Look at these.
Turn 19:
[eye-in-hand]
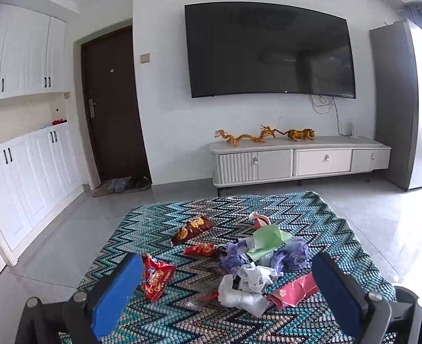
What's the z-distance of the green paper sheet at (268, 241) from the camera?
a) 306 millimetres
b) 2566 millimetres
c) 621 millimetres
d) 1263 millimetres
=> a)
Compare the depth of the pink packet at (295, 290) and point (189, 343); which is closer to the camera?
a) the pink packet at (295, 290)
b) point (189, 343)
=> b)
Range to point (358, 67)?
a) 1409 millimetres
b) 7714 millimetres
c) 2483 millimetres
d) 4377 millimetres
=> a)
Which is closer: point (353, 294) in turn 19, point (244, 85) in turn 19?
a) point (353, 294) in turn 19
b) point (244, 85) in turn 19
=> a)
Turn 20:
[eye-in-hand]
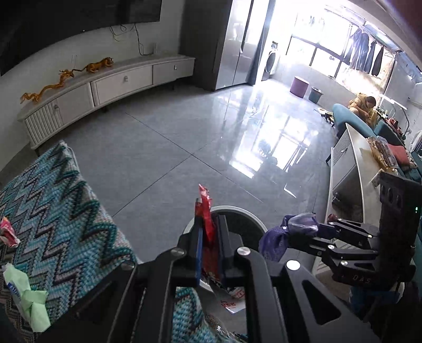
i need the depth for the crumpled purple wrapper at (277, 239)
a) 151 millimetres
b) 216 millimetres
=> a)
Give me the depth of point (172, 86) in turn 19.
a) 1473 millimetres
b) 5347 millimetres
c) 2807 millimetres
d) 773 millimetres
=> a)
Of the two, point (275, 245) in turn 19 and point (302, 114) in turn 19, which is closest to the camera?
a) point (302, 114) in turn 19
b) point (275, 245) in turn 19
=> b)
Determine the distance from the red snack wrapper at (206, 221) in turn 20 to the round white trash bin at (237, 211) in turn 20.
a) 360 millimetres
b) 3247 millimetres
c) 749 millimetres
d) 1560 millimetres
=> a)
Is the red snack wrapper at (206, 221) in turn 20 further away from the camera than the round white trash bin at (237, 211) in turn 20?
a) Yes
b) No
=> b)
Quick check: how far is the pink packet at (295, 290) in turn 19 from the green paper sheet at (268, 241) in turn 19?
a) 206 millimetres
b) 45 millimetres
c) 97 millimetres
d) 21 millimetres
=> c)
